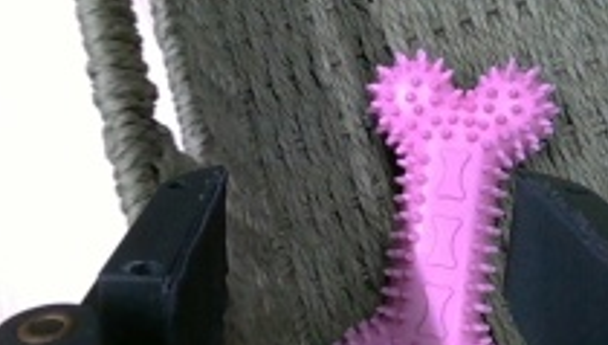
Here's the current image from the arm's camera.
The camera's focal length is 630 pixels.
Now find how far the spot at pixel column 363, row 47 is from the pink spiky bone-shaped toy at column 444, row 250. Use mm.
82
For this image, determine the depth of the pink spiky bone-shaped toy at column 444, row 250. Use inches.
7.3
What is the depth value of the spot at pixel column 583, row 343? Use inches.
3.1
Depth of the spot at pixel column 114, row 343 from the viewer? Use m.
0.071
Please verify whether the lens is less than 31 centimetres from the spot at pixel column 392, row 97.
yep
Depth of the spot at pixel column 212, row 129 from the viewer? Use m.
0.175
